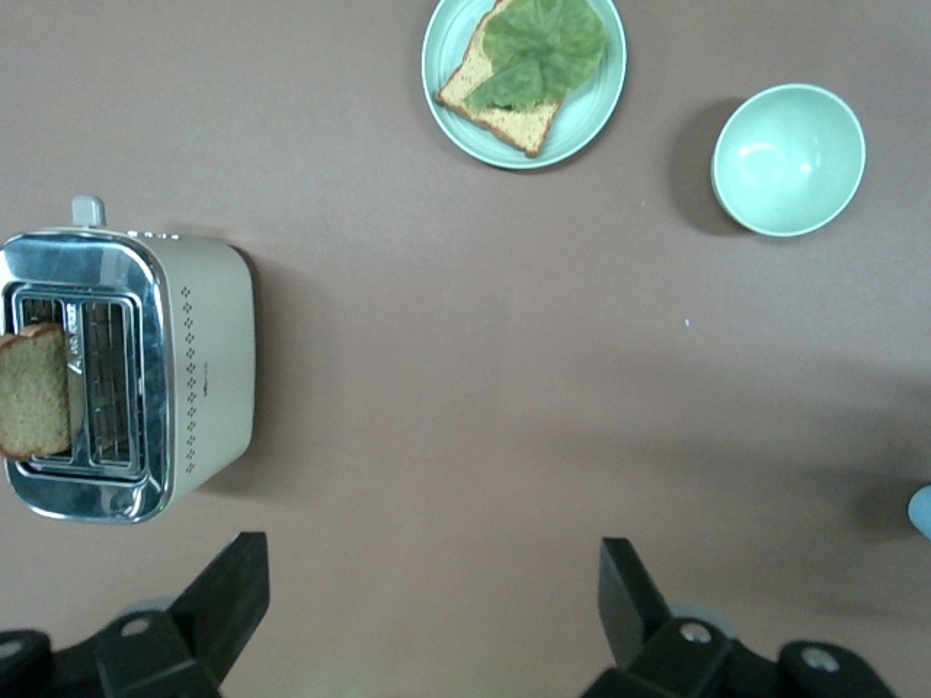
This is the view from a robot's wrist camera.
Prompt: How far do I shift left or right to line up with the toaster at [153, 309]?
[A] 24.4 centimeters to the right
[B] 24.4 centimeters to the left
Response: [B]

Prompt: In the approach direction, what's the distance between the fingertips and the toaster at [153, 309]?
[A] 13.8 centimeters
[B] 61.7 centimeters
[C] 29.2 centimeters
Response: [C]

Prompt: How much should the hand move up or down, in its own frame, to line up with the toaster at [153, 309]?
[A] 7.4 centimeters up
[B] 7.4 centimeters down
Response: [A]

